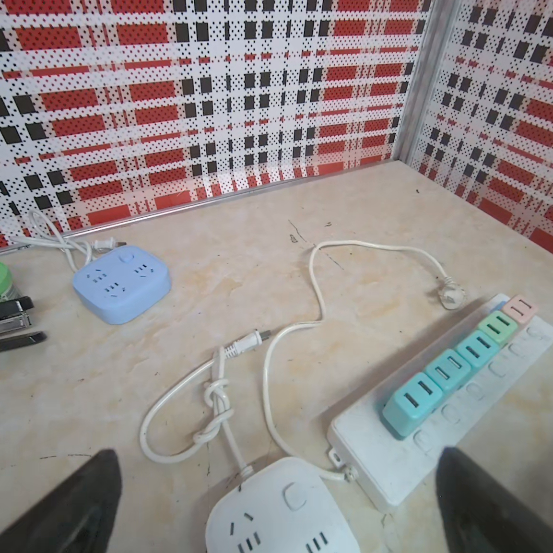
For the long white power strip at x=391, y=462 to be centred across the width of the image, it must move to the left.
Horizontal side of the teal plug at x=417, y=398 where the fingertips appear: left
